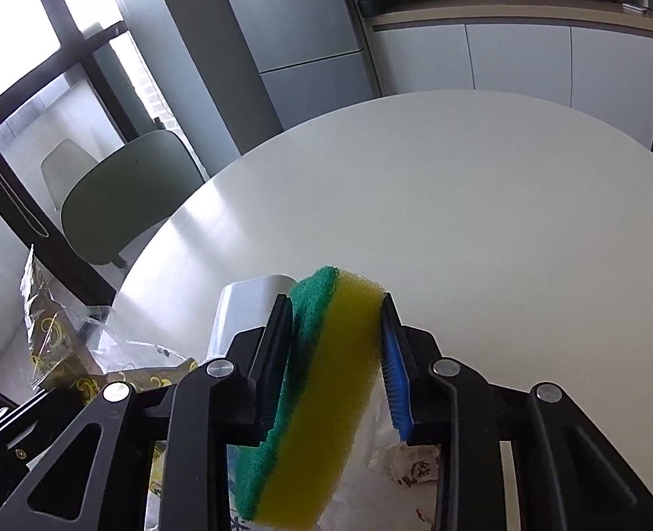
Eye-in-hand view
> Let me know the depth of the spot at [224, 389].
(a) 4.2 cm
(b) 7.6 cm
(b)
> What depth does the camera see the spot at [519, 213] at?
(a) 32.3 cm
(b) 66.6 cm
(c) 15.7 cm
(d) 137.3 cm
(a)
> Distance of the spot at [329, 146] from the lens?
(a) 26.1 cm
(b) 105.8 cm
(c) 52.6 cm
(c)
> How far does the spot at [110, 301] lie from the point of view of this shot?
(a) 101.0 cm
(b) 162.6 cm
(b)
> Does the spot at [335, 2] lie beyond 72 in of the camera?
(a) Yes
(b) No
(b)
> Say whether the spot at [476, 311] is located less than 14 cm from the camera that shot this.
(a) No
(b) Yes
(a)
